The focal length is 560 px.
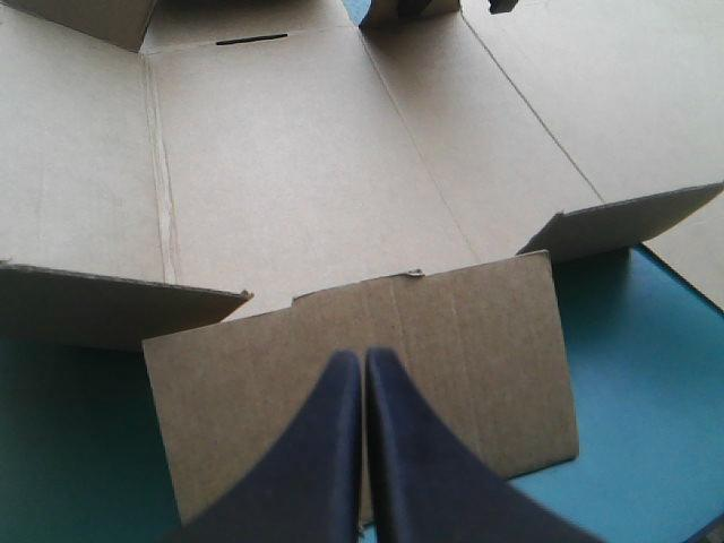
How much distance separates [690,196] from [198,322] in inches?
9.47

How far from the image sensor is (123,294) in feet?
0.676

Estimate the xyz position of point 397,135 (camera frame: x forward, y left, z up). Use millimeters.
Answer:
(407, -29, 79)

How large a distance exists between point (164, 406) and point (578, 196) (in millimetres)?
287

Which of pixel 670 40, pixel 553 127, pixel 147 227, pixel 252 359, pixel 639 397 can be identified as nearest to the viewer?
pixel 252 359

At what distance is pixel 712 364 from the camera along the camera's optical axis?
0.981 ft

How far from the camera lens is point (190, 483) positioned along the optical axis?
214 mm

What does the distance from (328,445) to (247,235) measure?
0.276 metres

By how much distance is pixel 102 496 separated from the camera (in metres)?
0.253

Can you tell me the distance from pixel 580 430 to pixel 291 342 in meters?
0.154

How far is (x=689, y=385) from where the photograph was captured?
29.2 centimetres

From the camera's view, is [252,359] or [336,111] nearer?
[252,359]

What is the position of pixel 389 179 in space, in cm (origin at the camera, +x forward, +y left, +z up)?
(37.9, -2.2, 4.4)

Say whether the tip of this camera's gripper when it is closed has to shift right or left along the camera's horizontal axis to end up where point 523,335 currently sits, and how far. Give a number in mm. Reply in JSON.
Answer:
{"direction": "right", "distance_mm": 71}

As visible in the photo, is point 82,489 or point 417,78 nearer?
point 82,489

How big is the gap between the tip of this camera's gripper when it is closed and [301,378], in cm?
11.0

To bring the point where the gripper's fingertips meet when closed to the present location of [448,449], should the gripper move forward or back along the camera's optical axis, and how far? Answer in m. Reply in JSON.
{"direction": "back", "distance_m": 0.042}

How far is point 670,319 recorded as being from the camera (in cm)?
31.5

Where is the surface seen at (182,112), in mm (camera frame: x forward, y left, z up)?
(418, 130, 98)

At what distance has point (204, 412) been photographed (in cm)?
21.6

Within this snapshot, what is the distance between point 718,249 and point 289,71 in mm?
328

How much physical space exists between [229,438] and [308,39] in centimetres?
36.5

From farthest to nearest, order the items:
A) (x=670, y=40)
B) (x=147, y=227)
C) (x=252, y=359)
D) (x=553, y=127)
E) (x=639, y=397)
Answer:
(x=670, y=40)
(x=553, y=127)
(x=147, y=227)
(x=639, y=397)
(x=252, y=359)

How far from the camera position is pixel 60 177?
32.3cm

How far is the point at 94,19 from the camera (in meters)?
0.423

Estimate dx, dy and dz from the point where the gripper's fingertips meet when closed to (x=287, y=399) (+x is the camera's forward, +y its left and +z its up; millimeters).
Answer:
(103, 29, -31)
